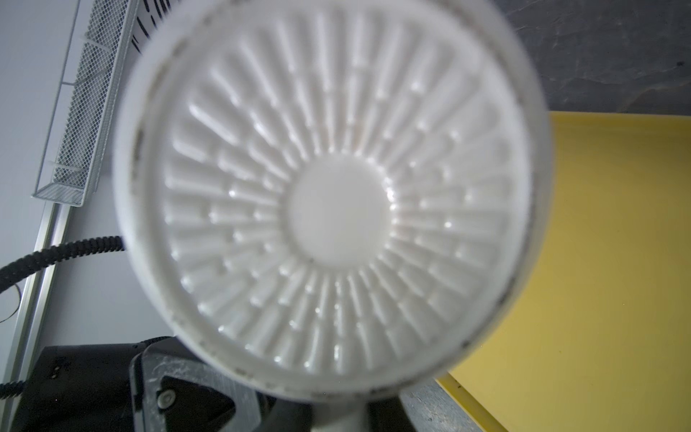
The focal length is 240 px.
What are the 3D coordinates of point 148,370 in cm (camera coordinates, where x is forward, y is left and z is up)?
(12.1, 9.5, -7.3)

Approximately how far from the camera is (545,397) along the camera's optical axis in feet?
0.639

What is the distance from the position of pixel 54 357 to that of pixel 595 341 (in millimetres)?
381

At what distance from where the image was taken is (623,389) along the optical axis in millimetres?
167

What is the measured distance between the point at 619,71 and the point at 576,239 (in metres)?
0.140

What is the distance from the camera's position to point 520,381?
0.683 ft

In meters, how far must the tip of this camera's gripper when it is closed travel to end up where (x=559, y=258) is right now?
0.222

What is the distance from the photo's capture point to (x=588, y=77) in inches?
8.69

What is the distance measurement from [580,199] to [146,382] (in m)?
0.326

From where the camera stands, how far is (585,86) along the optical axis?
0.221 m

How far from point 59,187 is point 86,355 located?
0.369 m

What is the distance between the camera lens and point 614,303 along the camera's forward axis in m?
0.179

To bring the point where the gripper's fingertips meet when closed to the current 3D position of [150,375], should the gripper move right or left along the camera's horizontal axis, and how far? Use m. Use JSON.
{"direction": "left", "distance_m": 0.092}

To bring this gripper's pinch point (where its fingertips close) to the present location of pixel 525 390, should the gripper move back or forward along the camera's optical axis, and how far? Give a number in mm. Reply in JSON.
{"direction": "forward", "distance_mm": 111}

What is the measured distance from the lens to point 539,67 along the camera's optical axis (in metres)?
0.253

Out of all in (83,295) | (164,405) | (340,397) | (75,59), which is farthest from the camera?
(83,295)

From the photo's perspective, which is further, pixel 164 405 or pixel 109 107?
pixel 109 107

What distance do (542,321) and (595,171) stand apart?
0.412 ft

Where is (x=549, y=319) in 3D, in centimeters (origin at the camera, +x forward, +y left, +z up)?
(20.3, -17.8, -8.3)

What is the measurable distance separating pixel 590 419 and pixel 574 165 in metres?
0.185

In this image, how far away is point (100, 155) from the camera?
0.412 meters

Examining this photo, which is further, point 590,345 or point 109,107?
point 109,107

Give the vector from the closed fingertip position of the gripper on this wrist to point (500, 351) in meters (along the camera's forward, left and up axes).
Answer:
(0.129, -0.152, -0.068)

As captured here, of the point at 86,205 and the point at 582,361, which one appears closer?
the point at 582,361

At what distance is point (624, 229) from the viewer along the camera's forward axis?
0.599ft

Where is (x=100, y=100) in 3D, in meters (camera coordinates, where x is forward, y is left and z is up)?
(0.393, 0.386, 0.174)

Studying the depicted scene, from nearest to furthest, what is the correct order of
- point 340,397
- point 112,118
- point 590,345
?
point 340,397, point 590,345, point 112,118
